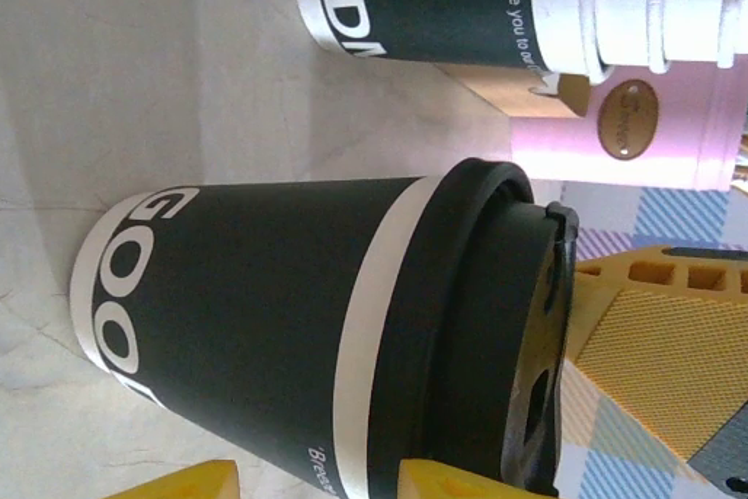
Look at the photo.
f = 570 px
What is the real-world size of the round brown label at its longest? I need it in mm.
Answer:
56 mm.
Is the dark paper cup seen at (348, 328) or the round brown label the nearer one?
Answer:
I'd say the dark paper cup.
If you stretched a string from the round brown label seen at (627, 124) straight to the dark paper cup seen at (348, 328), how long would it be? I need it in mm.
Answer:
Around 408 mm.
